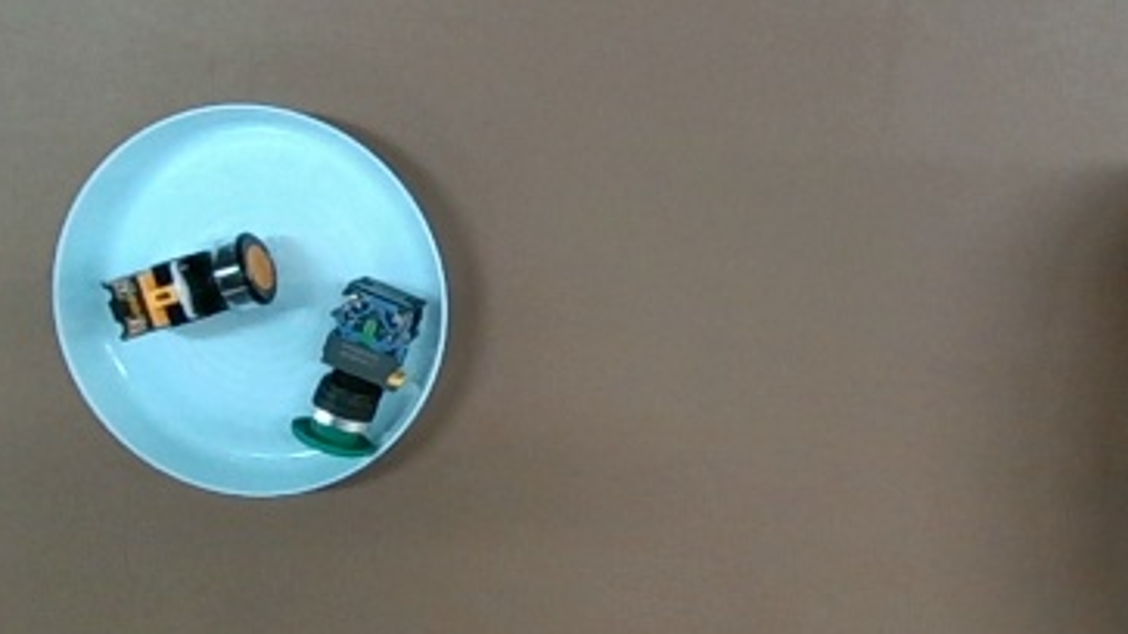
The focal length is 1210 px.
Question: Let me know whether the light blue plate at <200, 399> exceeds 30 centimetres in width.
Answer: Nope.

